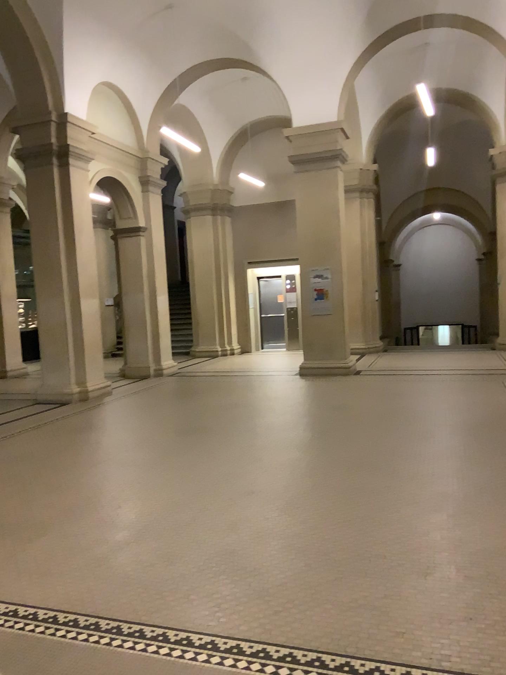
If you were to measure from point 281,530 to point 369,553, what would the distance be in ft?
2.10

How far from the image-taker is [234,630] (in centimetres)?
262

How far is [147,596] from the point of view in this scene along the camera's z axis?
9.75ft

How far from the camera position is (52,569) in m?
3.34

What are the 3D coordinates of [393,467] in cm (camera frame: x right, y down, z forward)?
(122, 118, 483)

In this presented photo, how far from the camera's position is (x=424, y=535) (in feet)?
11.5

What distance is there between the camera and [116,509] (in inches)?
166

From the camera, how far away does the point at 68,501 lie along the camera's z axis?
443 cm

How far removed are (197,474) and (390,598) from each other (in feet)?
7.83

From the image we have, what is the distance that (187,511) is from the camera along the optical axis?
4.11m

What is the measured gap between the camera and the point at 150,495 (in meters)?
4.45

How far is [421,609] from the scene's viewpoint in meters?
2.72

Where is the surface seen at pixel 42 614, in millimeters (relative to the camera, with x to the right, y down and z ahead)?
(-1070, 1449, 2852)

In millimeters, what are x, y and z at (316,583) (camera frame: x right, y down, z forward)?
(348, 1364, 3021)
